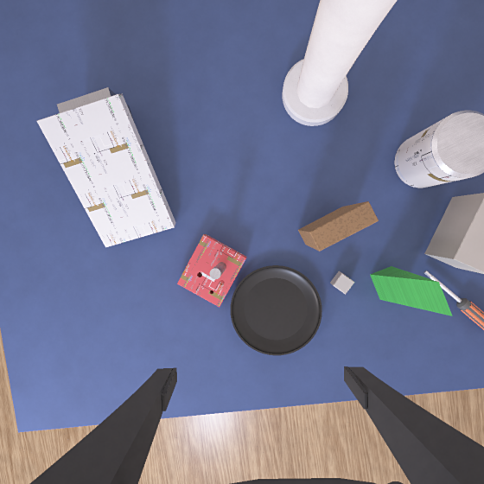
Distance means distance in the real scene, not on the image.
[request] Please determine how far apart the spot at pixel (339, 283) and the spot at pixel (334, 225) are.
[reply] Approx. 13.0 cm
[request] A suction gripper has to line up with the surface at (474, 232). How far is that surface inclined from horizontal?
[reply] Approx. 0 deg
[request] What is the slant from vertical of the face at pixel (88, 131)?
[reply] Approx. 66 deg
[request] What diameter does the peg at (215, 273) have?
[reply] Approx. 1.4 cm
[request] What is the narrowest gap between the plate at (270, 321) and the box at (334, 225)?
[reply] Approx. 3.9 cm
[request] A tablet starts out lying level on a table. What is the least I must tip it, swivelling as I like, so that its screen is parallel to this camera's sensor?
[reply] Approx. 5 deg
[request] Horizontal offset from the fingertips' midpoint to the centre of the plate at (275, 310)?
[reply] Approx. 7.0 cm
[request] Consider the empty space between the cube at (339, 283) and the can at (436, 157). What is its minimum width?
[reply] Approx. 15.6 cm
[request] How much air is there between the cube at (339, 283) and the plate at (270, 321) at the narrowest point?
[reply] Approx. 2.3 cm
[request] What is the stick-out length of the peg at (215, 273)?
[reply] Approx. 6.5 cm
